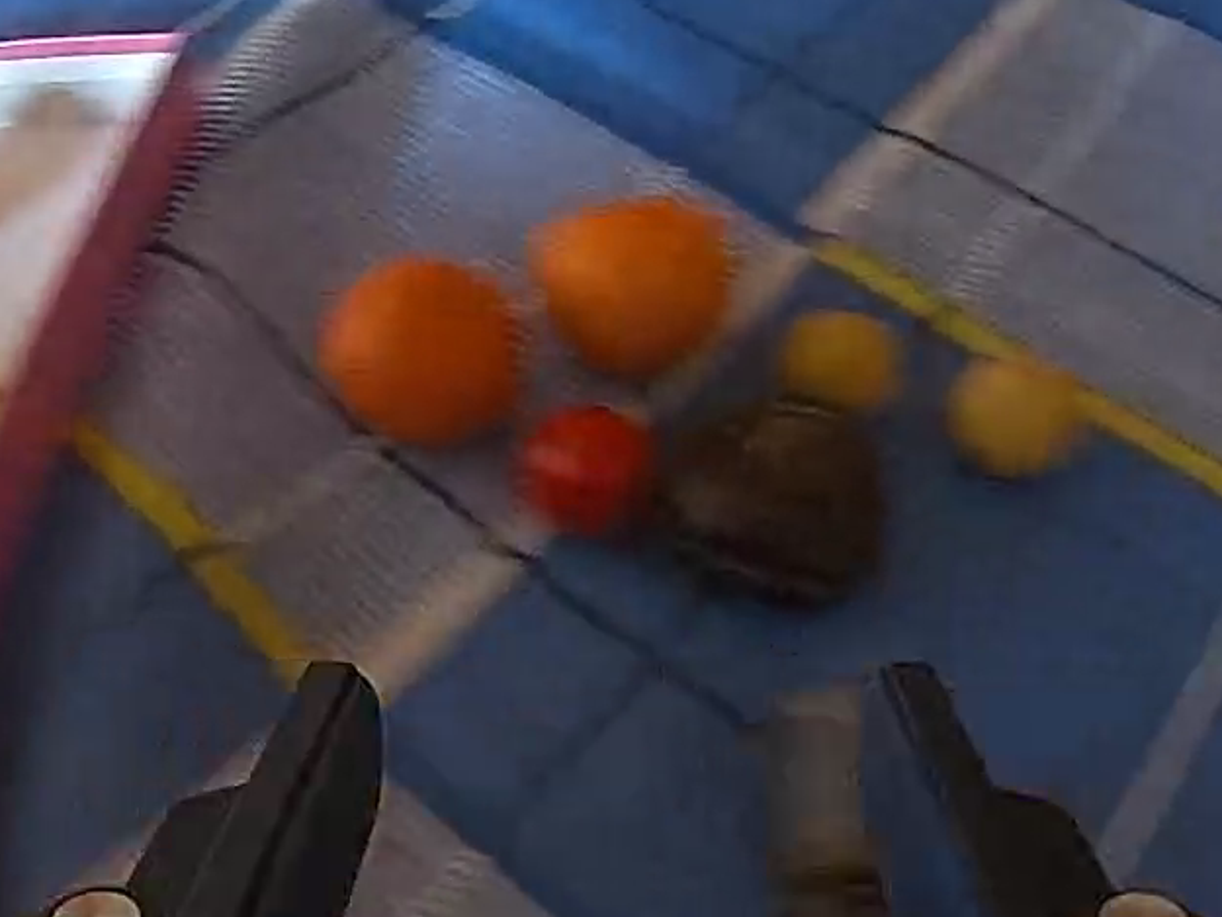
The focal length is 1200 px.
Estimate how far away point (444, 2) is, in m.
0.35
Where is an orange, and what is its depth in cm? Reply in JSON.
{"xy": [419, 349], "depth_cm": 23.7}
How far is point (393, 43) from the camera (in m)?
0.34
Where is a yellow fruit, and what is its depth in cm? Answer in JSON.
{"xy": [841, 356], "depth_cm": 25.0}
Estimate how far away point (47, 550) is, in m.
0.23
